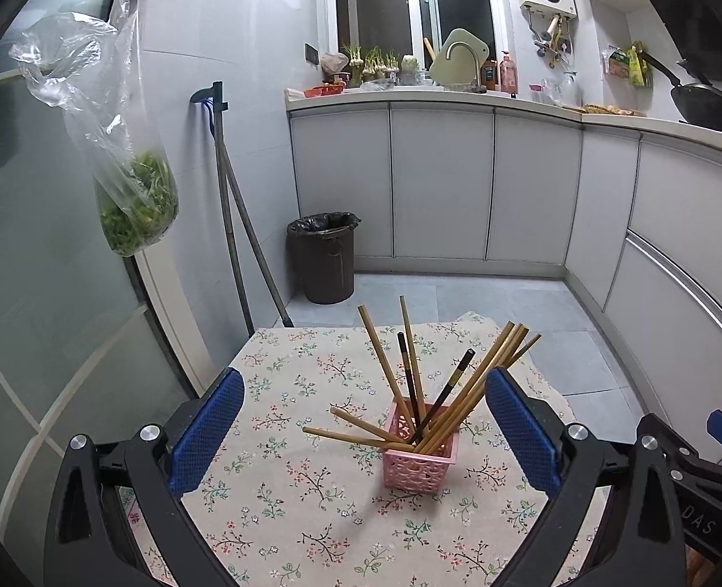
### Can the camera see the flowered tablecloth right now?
Yes

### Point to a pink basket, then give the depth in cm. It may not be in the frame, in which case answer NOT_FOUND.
(422, 460), 25.8 cm

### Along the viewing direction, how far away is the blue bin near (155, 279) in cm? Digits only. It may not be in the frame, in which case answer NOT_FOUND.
NOT_FOUND

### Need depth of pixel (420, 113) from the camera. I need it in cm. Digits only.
94.4

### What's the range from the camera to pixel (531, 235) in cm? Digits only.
110.7

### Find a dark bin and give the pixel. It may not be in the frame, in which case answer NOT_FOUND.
(325, 258)

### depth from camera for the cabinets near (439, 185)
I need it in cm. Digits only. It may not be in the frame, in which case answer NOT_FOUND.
108.1

